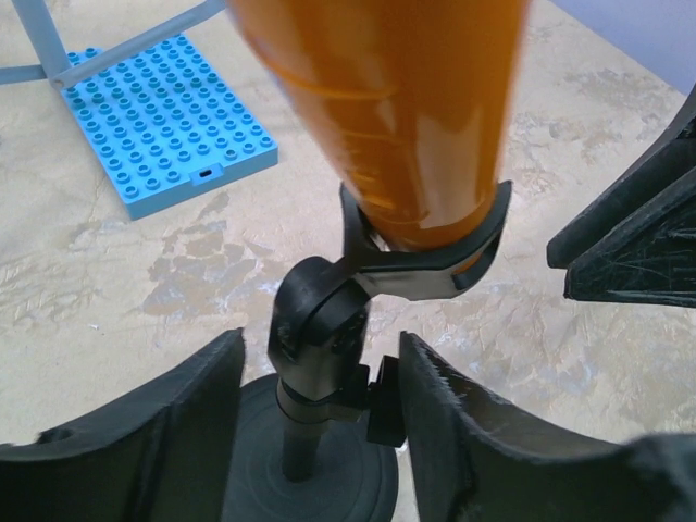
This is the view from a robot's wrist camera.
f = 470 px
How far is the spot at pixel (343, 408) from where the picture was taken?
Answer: About 5.7 inches.
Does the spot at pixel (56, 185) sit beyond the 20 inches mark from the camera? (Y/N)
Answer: N.
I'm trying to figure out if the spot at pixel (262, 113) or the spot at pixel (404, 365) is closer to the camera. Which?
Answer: The spot at pixel (404, 365).
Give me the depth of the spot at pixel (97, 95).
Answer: About 15.3 inches.
